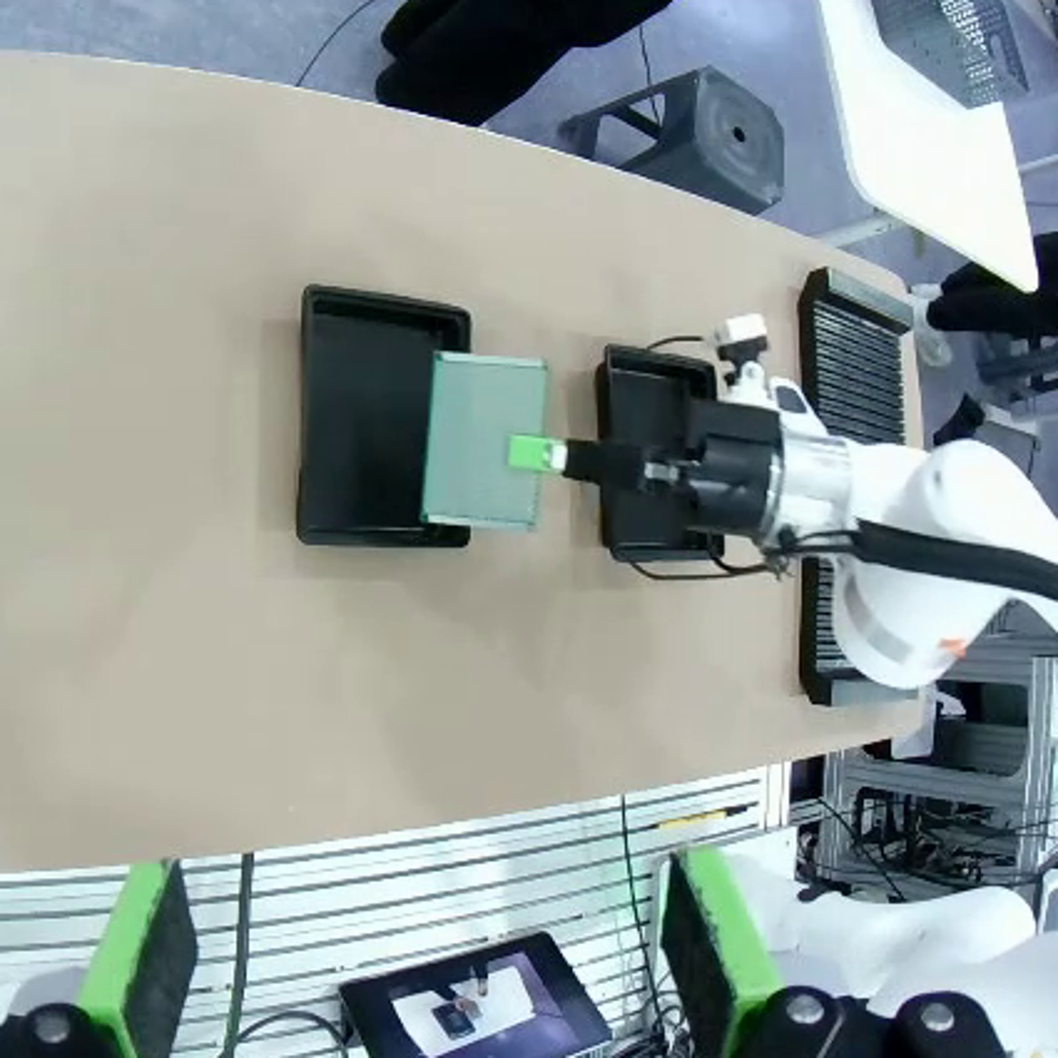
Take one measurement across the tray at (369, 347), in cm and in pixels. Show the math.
Real size ≈ 19.1 cm
Opposite edges: (383, 294), (383, 546)
Size in pixels = 546 - 294 = 252 px
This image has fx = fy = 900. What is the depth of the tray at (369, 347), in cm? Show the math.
Distance from the camera = focal length · real size / size in pixels = 900 · 19.1 / 252 = 68.2 cm
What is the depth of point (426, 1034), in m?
0.786
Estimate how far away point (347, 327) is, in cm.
66.3
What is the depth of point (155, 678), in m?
0.603
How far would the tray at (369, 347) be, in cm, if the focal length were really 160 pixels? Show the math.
Distance from the camera = focal length · real size / size in pixels = 160 · 19.1 / 252 = 12.1 cm
